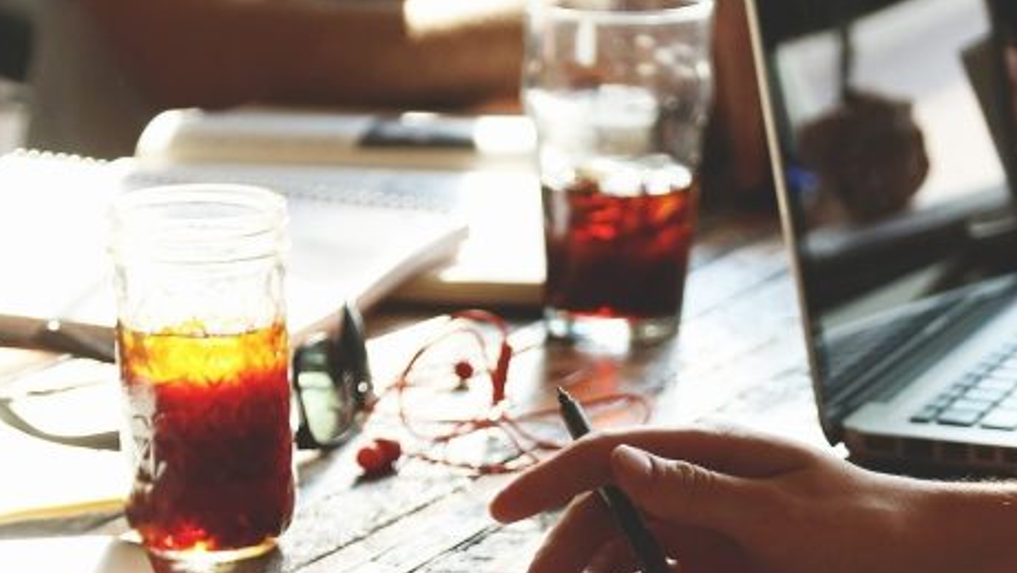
* **the drinking glass at [204, 366] max extent:** 0.14 metres
* **estimated width of the drinking glass at [204, 366]:** 0.06 metres
* **direct distance the spiral notebook at [63, 253]–the drinking glass at [204, 366]:** 0.39 metres
* **foreground pick, the eyeglasses at [315, 392] vs the spiral notebook at [63, 253]:** the eyeglasses
